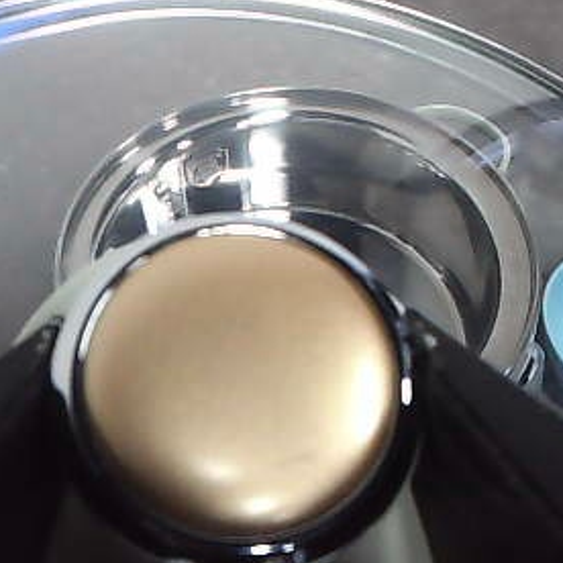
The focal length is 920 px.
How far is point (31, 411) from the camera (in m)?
0.110
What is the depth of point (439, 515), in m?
0.116
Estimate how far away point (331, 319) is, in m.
0.109
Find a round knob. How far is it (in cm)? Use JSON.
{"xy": [241, 378], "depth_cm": 10.4}
